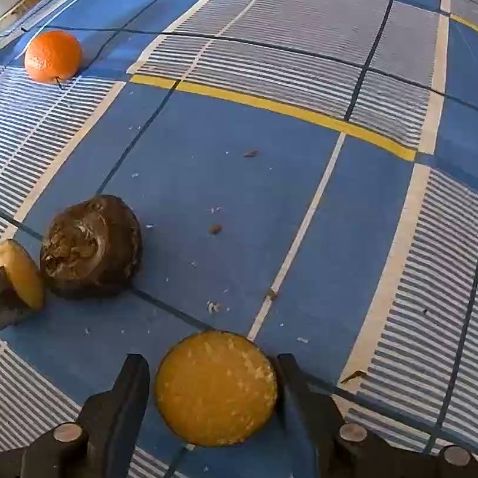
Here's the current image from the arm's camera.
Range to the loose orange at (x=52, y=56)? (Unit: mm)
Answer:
184 mm
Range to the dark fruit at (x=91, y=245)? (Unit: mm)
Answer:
129 mm
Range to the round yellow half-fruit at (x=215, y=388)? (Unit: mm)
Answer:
98 mm
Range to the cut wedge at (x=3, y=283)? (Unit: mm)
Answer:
124 mm
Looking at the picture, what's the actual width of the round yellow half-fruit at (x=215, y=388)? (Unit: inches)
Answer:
1.5 in
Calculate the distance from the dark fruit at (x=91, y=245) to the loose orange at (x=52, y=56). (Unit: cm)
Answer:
14.6 cm
